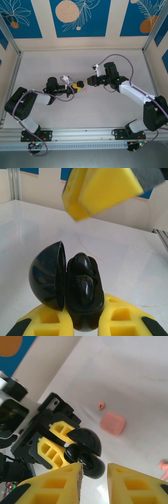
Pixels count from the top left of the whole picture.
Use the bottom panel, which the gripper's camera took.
The Euclidean distance from the tiny pink earbud seen at [101, 405] to pixel [14, 420] measures 9 in.
From where the picture was taken, pixel [105, 453] is about 12 in away.
Along the camera's viewing axis, pixel [36, 473] is 18 in out.
Relative to the camera, the tiny pink earbud seen at [101, 405] is deeper than the case seen at [86, 458] by 9 in.
From the lens, the small pink box seen at [112, 423] is about 12 in away.
Between pixel [127, 394] and pixel [53, 394], the greater distance from the camera belongs to pixel [127, 394].
The segment joining the small pink box seen at [112, 423] and the case seen at [86, 458] has a length of 7 in.
